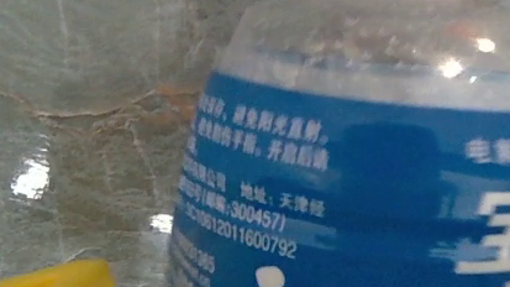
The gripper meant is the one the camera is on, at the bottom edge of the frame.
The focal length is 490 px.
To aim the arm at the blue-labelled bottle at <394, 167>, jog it 0.9 cm to the right and 3.9 cm up.
